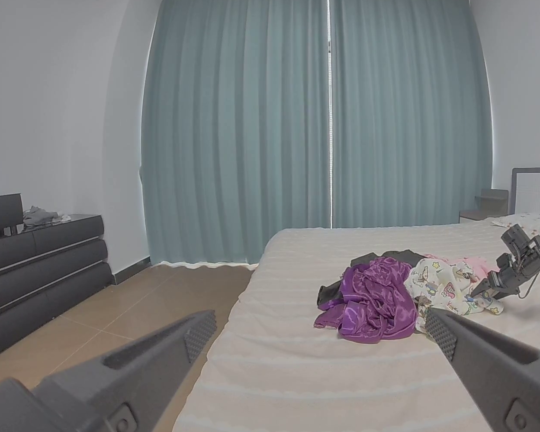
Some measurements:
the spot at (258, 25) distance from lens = 1.59 m.
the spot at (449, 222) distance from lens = 1.61 m.
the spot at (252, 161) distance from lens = 1.80 m.
